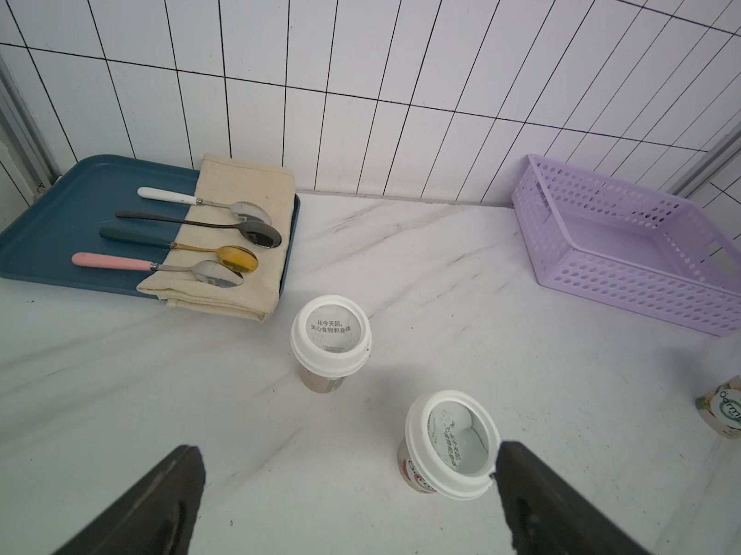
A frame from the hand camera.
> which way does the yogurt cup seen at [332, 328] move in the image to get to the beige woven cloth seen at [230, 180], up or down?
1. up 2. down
1
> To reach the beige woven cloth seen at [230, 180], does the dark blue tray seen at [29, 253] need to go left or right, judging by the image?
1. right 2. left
1
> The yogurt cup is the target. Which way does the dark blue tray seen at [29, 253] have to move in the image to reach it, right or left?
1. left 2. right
2
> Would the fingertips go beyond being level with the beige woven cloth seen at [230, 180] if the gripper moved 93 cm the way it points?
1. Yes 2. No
1
